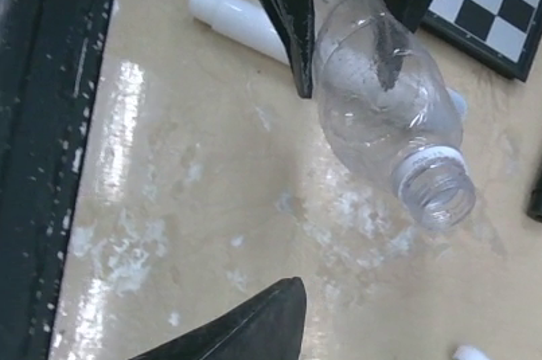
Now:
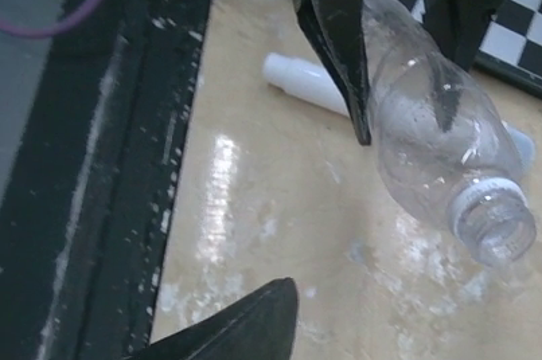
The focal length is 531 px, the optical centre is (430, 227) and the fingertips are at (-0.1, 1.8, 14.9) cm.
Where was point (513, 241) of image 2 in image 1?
[452, 206]
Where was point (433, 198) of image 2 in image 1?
[377, 159]
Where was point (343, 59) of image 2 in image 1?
[290, 10]
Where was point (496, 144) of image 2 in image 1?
[442, 112]
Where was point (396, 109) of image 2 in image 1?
[344, 68]
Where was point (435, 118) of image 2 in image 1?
[383, 81]
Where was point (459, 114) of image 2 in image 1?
[407, 79]
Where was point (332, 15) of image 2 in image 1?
out of view
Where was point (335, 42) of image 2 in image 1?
out of view
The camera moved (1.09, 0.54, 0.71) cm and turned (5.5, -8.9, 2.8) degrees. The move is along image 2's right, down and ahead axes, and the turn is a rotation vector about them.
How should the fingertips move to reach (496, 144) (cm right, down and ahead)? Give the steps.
Match in image 1: (442, 112)
Lens distortion: small
Without the rotation = (442, 112) rotated by (-5.5, 8.9, -2.8) degrees = (520, 161)
Shift in x = 520 - 496 = 24 px
Pixels from centre = 520 - 430 = 90 px
Depth = (focal length * move right - pixels from centre * move ahead) / shift = (531 * 1.09 - 90 * 0.71) / 24 = (578.79 - 63.9) / 24 = 514.89 / 24 = 21.5 cm
Right of the camera = (x - centre x) * depth / focal length = (496 - 430) * 21.5 / 531 = 2.7 cm
Down from the camera = (y - centre y) * depth / focal length = (144 - 227) * 21.5 / 531 = -3.4 cm
Offset = (right, down, depth) - fingertips = (2.7, -3.4, 21.5) - (-0.1, 1.8, 14.9) = (2.8, -5.2, 6.6) cm
Is that point where the fingertips would close? no
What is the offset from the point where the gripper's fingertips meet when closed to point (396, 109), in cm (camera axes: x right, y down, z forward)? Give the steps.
Match in image 1: (344, 68)
Lens distortion: small
Without the rotation = (344, 68) rotated by (-5.5, 8.9, -2.8) degrees = (422, 126)
Shift in x = 422 - 396 = 26 px
Pixels from centre = 422 - 430 = -8 px
Depth = (focal length * move right - pixels from centre * move ahead) / shift = (531 * 1.09 - (-8) * 0.71) / 26 = (578.79 - (-5.68)) / 26 = 584.47 / 26 = 22.5 cm
Right of the camera = (x - centre x) * depth / focal length = (396 - 430) * 22.5 / 531 = -1.4 cm
Down from the camera = (y - centre y) * depth / focal length = (109 - 227) * 22.5 / 531 = -5.0 cm
Offset = (right, down, depth) - fingertips = (-1.4, -5.0, 22.5) - (-0.1, 1.8, 14.9) = (-1.3, -6.8, 7.6) cm
Is that point where the fingertips would close? no
